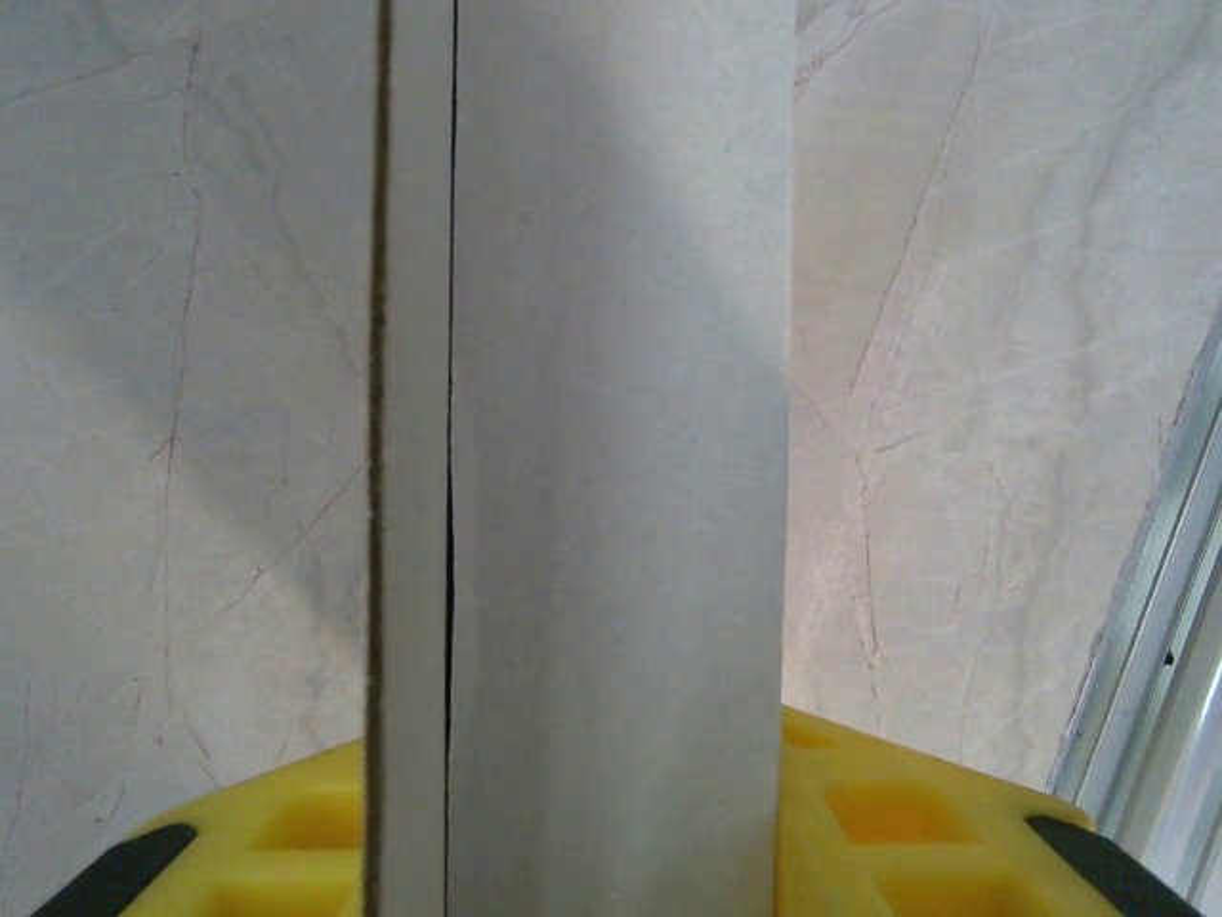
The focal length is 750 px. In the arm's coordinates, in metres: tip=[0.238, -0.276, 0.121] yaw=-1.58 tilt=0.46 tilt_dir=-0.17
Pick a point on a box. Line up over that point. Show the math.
Box: pixel (611, 423)
Spot straight below the gripper: (606, 744)
Gap right in the image ≈ -0.001 m
Gap up in the image ≈ 0.038 m
Image right, in the arm's axes = (cos(yaw), sin(yaw)) = (cos(-1.58), sin(-1.58)) = (-0.009, -1.000)
Image up, in the arm's axes = (-sin(yaw), cos(yaw)) = (1.000, -0.009)
Move = gap right · image right + gap up · image up = -0.001 · (-0.009, -1.000) + 0.038 · (1.000, -0.009) = (0.038, 0.001) m
Goal = tip + move = (0.238, -0.276) + (0.038, 0.001) = (0.276, -0.275) m
Length of the move = √(0.038² + 0.001²) = 0.038 m
Lined up before moving (within 0.02 m)? 0.038 ≥ 0.02, so no
